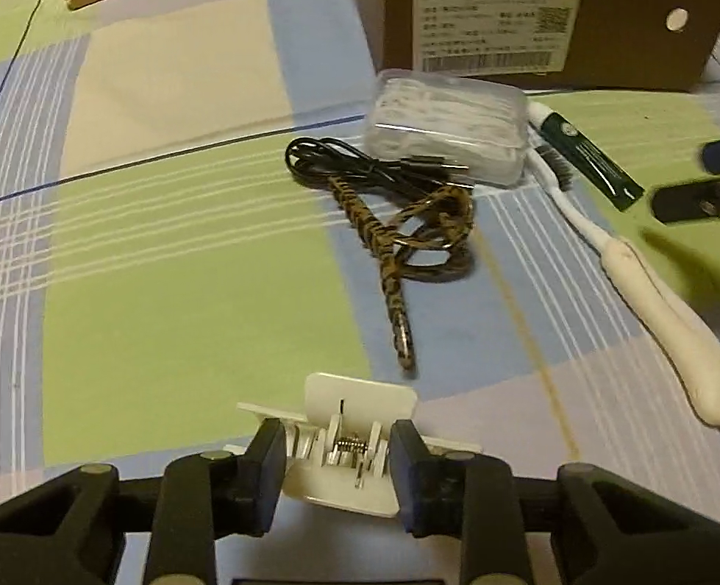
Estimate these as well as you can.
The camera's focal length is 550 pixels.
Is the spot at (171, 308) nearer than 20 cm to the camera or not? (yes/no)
no
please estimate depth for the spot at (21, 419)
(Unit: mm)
The spot at (21, 419) sits about 211 mm away.
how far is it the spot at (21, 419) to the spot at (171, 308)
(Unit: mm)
Best guess: 90 mm.
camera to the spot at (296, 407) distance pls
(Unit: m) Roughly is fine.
Close to 0.22 m.
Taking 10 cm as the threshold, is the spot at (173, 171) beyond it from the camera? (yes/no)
yes
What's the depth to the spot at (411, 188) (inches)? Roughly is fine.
Around 10 in.
